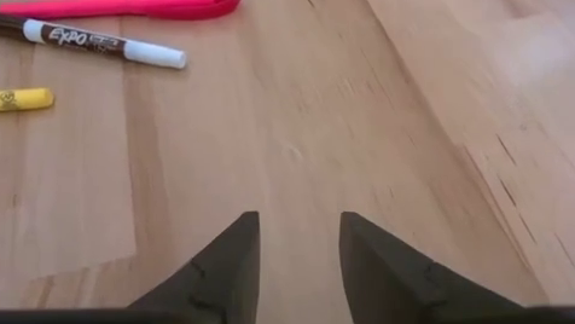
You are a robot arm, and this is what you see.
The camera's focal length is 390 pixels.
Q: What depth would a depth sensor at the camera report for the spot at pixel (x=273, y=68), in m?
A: 0.194
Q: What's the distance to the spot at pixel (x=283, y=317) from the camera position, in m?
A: 0.136
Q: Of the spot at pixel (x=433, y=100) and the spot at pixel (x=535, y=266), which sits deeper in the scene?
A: spot at pixel (x=433, y=100)
